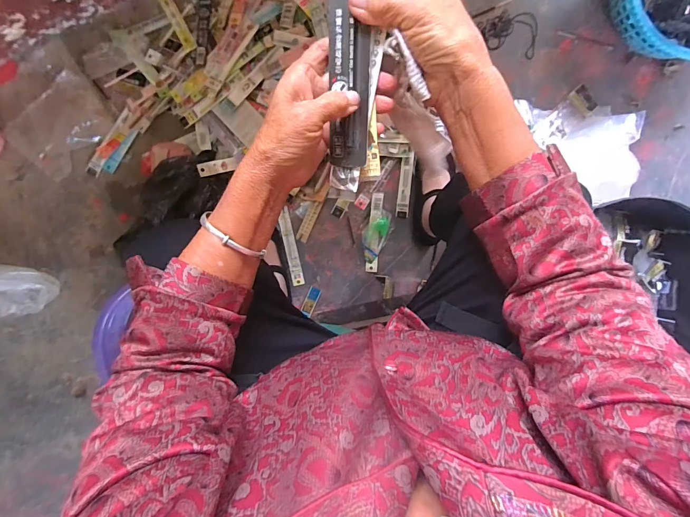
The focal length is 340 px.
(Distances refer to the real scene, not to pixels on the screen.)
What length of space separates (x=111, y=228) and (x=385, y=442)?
0.767 metres

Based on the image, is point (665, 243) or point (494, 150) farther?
point (665, 243)

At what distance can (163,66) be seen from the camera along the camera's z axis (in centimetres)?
70.8

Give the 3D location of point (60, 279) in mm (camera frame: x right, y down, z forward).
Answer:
(-602, 44, 728)

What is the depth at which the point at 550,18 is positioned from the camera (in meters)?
0.734

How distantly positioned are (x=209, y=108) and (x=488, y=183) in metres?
0.612

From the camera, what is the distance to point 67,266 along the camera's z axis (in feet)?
2.389

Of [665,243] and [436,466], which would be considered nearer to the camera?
[436,466]

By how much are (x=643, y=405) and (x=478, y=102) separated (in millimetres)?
222

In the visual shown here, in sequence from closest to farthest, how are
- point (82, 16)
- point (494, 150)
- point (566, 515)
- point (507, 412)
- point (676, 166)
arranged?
point (566, 515) → point (507, 412) → point (494, 150) → point (82, 16) → point (676, 166)

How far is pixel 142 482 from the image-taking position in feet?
0.640

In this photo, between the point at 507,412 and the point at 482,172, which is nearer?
the point at 507,412

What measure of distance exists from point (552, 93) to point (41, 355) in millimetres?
1264

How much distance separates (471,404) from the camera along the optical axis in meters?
0.219

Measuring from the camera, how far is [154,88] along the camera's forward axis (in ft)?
2.325

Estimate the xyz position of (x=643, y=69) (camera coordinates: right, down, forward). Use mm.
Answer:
(663, -420, 765)

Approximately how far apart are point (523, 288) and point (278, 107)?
0.253 m

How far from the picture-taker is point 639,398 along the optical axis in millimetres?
192

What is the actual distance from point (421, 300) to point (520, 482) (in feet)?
1.028

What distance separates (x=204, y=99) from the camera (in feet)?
2.259

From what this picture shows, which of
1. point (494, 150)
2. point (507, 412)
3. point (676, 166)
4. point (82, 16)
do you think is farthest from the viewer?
point (676, 166)

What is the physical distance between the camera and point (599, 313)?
0.803 feet

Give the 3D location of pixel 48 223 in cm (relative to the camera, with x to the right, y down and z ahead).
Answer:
(-61.7, -7.2, 71.6)
